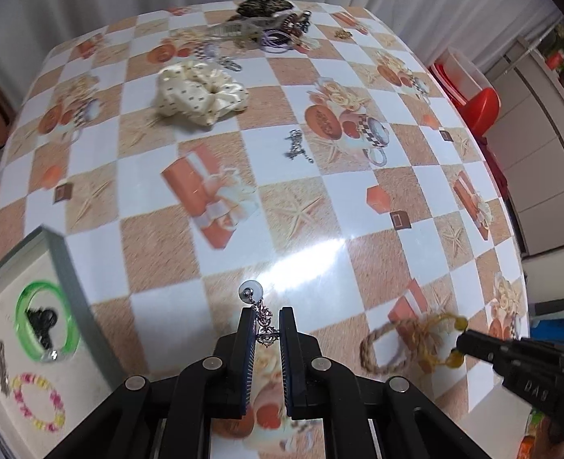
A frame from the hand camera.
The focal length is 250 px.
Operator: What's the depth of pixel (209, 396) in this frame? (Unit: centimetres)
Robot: Close to 6.3cm.
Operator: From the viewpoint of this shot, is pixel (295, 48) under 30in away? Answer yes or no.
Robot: Yes.
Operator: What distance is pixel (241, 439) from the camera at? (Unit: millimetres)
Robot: 154mm or so.
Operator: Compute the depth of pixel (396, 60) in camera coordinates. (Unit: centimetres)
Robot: Maybe 36.2cm.
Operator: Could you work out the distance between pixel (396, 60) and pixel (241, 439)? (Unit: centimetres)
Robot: 59.6cm
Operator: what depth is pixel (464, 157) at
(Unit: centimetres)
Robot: Around 31.2cm.
